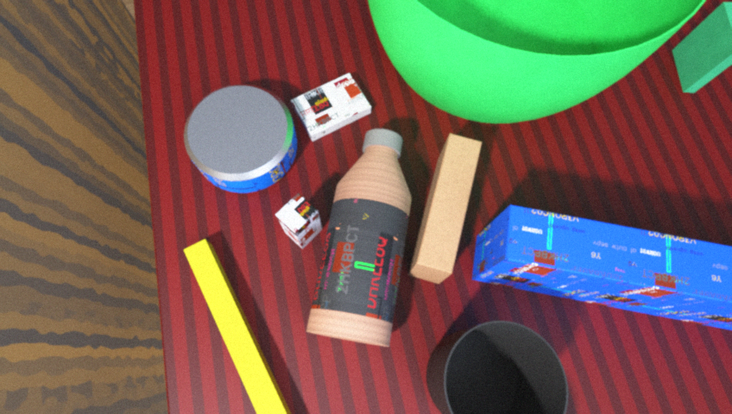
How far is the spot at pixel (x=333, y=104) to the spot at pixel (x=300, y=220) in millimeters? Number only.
123
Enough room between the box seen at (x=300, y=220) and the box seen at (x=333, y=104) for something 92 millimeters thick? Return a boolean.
False
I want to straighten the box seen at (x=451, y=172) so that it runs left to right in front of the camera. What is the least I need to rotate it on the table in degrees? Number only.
74
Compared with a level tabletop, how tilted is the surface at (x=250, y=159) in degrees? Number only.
0
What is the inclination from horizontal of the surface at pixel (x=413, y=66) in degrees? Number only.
80
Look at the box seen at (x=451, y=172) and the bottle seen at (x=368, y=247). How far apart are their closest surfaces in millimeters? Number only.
8
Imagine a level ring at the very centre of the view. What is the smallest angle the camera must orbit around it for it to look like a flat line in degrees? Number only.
72
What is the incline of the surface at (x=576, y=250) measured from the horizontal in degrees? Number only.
0
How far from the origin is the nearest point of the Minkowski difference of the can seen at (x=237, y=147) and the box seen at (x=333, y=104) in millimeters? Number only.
9
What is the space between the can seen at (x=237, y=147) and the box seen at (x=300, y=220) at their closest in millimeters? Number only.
36
